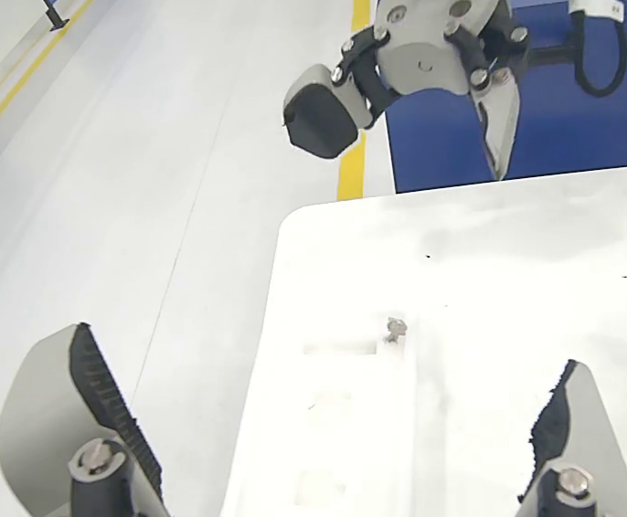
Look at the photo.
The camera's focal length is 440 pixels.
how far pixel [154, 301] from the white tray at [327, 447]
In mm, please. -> About 1286 millimeters
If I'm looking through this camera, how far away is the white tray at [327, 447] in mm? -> About 455 millimeters
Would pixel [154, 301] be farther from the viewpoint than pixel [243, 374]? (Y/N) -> Y
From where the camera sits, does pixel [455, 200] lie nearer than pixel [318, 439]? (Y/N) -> N
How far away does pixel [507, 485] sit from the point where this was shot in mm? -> About 406 millimeters
